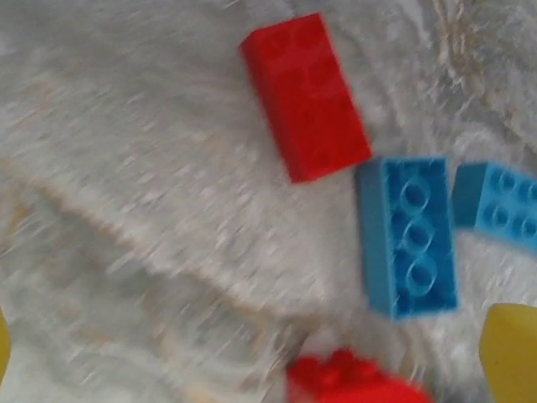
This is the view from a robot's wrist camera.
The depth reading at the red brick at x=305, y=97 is 19.2 centimeters.
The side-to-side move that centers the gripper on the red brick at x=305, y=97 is 2.4 centimeters right.
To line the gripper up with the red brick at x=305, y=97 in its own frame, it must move 0.8 centimeters up.
